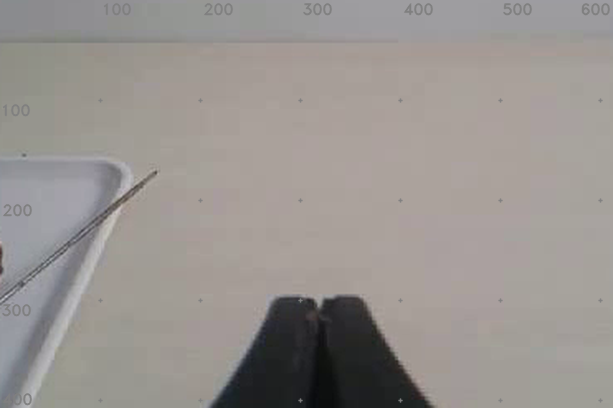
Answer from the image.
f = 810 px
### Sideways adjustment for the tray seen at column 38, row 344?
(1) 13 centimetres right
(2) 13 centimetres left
(2)

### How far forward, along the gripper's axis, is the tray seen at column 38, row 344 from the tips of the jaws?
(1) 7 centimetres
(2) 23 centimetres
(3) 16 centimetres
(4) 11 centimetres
(2)

